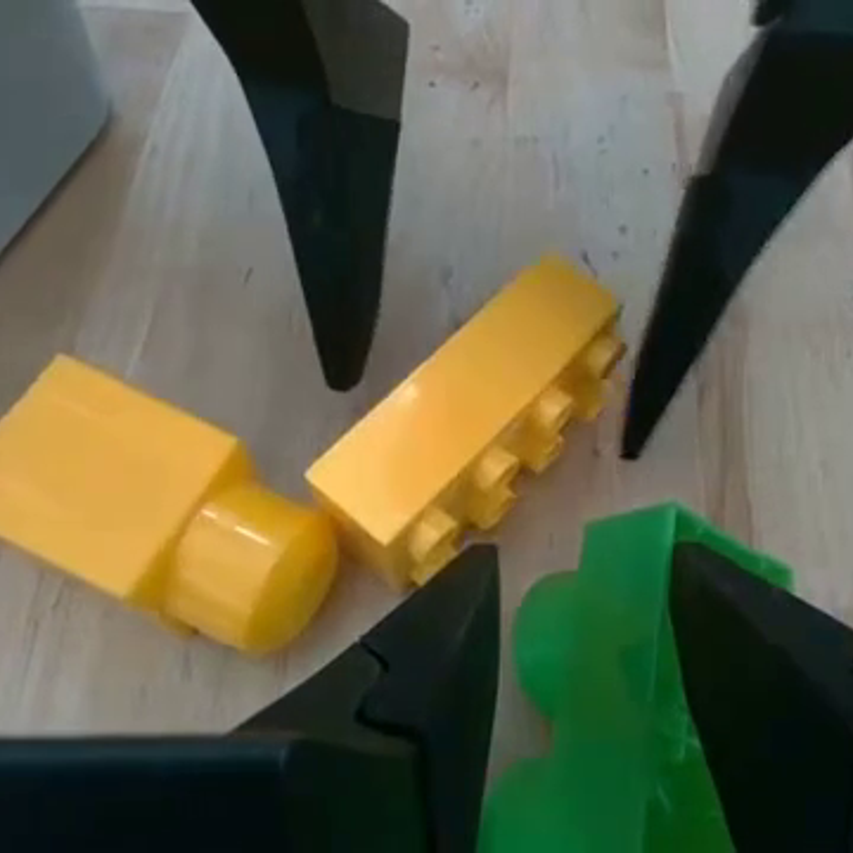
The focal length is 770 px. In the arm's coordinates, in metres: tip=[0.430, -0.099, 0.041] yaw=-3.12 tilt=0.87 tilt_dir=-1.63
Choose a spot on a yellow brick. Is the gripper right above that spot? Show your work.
Yellow brick: at (465, 415)
Where the gripper would land: (565, 597)
Error right in the image ≈ -0.016 m
Error up in the image ≈ 0.031 m
Image right, in the arm's axes = (cos(yaw), sin(yaw)) = (cos(-3.12), sin(-3.12)) = (-1.000, -0.022)
Image up, in the arm's axes = (-sin(yaw), cos(yaw)) = (0.022, -1.000)
Move = error right × image right + error up × image up = -0.016 × (-1.000, -0.022) + 0.031 × (0.022, -1.000) = (0.017, -0.031) m
Target = tip + move = (0.430, -0.099) + (0.017, -0.031) = (0.447, -0.130) m
Distance to move = √(0.017² + (-0.031)²) = 0.035 m
Lined up (within 0.02 m)? 0.035 ≥ 0.02, so no
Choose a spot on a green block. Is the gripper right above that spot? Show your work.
Green block: at (633, 688)
Where the gripper would land: (565, 597)
Error right in the image ≈ 0.008 m
Error up in the image ≈ -0.016 m
Image right, in the arm's axes = (cos(yaw), sin(yaw)) = (cos(-3.12), sin(-3.12)) = (-1.000, -0.022)
Image up, in the arm's axes = (-sin(yaw), cos(yaw)) = (0.022, -1.000)
Move = error right × image right + error up × image up = 0.008 × (-1.000, -0.022) + (-0.016) × (0.022, -1.000) = (-0.008, 0.016) m
Target = tip + move = (0.430, -0.099) + (-0.008, 0.016) = (0.422, -0.083) m
Distance to move = √((-0.008)² + 0.016²) = 0.018 m
Lined up (within 0.02 m)? 0.018 < 0.02, so yes
